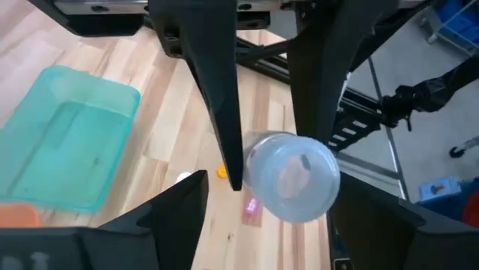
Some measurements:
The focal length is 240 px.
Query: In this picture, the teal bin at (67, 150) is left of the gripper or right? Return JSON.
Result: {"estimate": "left"}
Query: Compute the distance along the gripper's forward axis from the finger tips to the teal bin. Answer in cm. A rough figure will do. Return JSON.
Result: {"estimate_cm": 23}
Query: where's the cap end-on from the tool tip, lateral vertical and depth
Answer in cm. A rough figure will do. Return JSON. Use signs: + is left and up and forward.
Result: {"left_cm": -1, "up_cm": 1, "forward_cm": -2}
